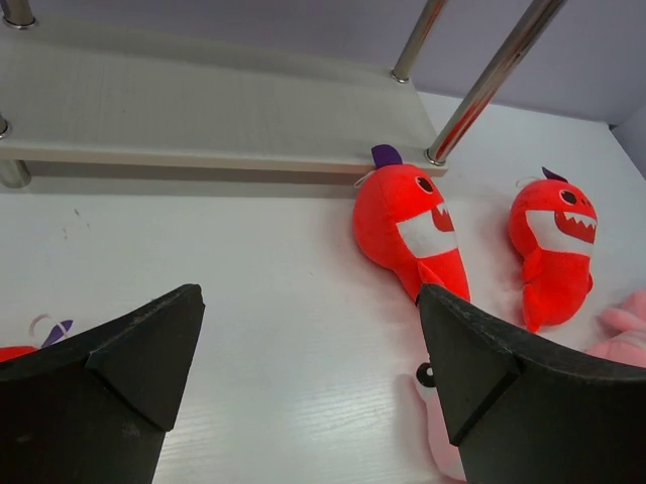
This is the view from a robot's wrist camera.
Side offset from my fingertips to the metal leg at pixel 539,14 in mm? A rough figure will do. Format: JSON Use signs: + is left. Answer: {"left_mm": -193}
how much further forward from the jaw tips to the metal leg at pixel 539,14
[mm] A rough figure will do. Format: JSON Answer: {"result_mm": 290}
